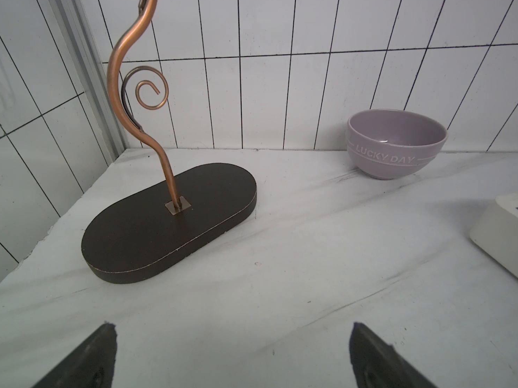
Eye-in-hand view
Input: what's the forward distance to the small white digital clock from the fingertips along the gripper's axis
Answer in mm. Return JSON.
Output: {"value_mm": 111}
